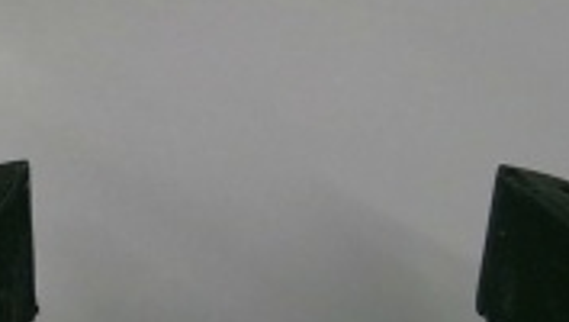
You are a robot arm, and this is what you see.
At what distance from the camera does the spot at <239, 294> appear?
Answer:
It's 14.7 centimetres away.
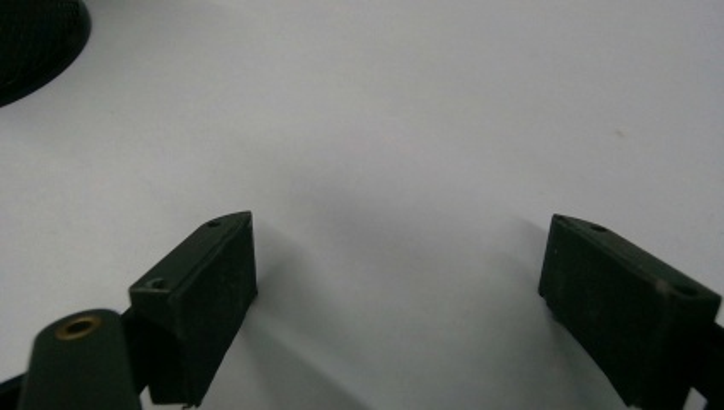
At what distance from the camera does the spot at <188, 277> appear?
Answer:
It's 6.2 centimetres away.
